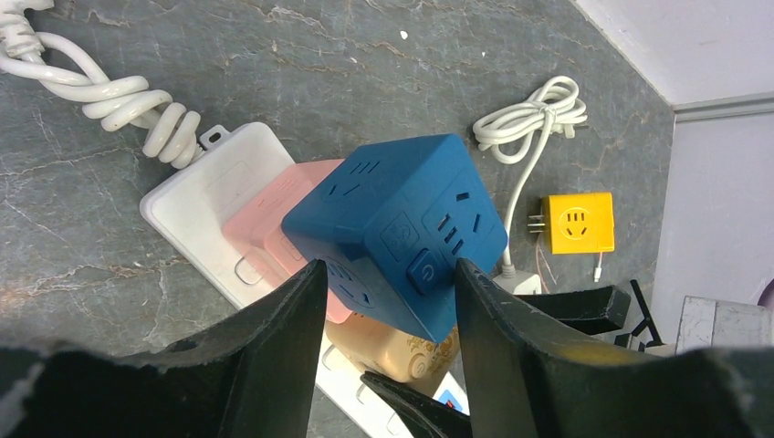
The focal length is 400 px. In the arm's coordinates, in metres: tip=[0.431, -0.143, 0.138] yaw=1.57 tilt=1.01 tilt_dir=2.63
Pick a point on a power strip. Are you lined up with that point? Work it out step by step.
Power strip: at (192, 204)
Where the gripper would land if lowered vertically: (388, 269)
Gap right in the picture ≈ -0.048 m
Gap up in the picture ≈ 0.025 m
Picture right, in the arm's axes = (cos(yaw), sin(yaw)) = (cos(1.57), sin(1.57)) = (0.001, 1.000)
Picture up, in the arm's axes = (-sin(yaw), cos(yaw)) = (-1.000, 0.001)
Move = gap right × picture right + gap up × picture up = -0.048 × (0.001, 1.000) + 0.025 × (-1.000, 0.001) = (-0.025, -0.048) m
Goal = tip + move = (0.431, -0.143) + (-0.025, -0.048) = (0.406, -0.191) m
Length of the move = √((-0.025)² + (-0.048)²) = 0.054 m
Lined up (within 0.02 m)? 0.054 ≥ 0.02, so no
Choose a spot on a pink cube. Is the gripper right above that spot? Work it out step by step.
Pink cube: at (254, 233)
Where the gripper would land if lowered vertically: (388, 269)
Gap right in the picture ≈ -0.028 m
Gap up in the picture ≈ 0.011 m
Picture right, in the arm's axes = (cos(yaw), sin(yaw)) = (cos(1.57), sin(1.57)) = (0.001, 1.000)
Picture up, in the arm's axes = (-sin(yaw), cos(yaw)) = (-1.000, 0.001)
Move = gap right × picture right + gap up × picture up = -0.028 × (0.001, 1.000) + 0.011 × (-1.000, 0.001) = (-0.011, -0.028) m
Goal = tip + move = (0.431, -0.143) + (-0.011, -0.028) = (0.420, -0.171) m
Length of the move = √((-0.011)² + (-0.028)²) = 0.030 m
Lined up (within 0.02 m)? 0.030 ≥ 0.02, so no
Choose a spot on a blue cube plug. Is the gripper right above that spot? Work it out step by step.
Blue cube plug: at (396, 216)
Where the gripper would land if lowered vertically: (388, 269)
Gap right in the picture ≈ -0.009 m (measured in the arm's xy plane; from this camera angle, the point appears right of the landing spot)
Gap up in the picture ≈ 0.021 m
Picture right, in the arm's axes = (cos(yaw), sin(yaw)) = (cos(1.57), sin(1.57)) = (0.001, 1.000)
Picture up, in the arm's axes = (-sin(yaw), cos(yaw)) = (-1.000, 0.001)
Move = gap right × picture right + gap up × picture up = -0.009 × (0.001, 1.000) + 0.021 × (-1.000, 0.001) = (-0.021, -0.009) m
Goal = tip + move = (0.431, -0.143) + (-0.021, -0.009) = (0.410, -0.152) m
Length of the move = √((-0.021)² + (-0.009)²) = 0.023 m
Lined up (within 0.02 m)? 0.023 ≥ 0.02, so no
